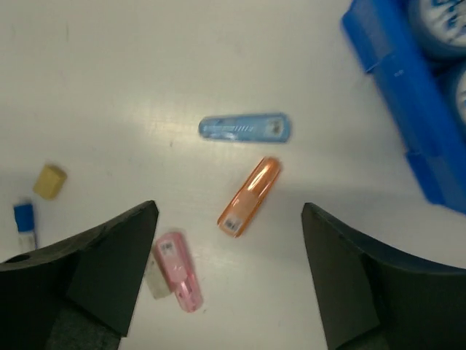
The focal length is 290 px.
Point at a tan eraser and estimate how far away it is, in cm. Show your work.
Pixel: (51, 180)
Opposite edges: (42, 197), (57, 167)
Apparent span = √((57 − 42)² + (197 − 167)²) = 34 px
Actual span ≈ 3.7 cm
Distance = focal length × actual span / apparent span = 290 × 3.7 / 34 = 31.6 cm
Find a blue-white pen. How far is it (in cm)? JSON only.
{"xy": [23, 211], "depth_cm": 31.0}
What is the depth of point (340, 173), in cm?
26.8
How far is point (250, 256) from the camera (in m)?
0.287
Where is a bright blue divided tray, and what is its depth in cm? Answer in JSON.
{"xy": [376, 27], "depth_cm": 19.2}
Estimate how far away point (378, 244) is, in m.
0.091
